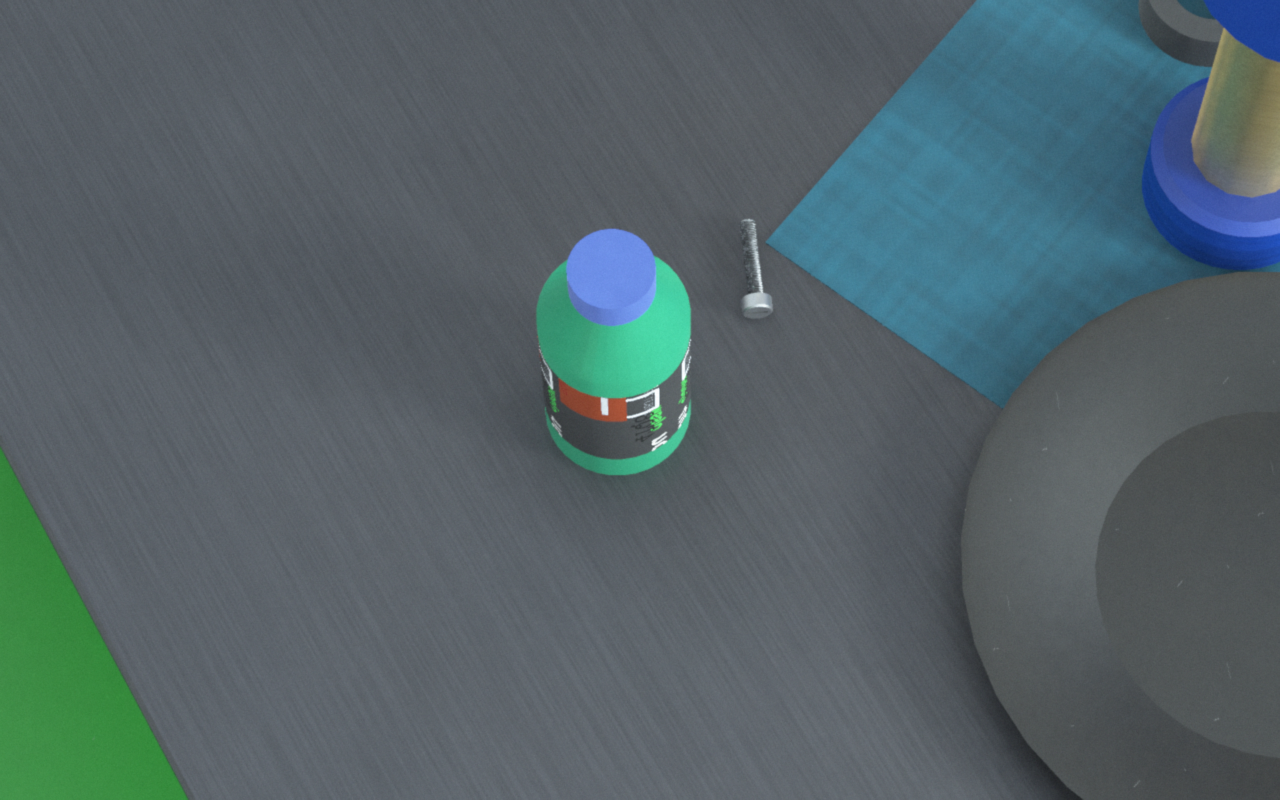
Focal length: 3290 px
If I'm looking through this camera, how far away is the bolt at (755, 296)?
The bolt at (755, 296) sits about 1213 mm away.

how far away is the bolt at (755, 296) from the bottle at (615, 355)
About 111 mm.

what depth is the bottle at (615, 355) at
Depth: 1117 mm.

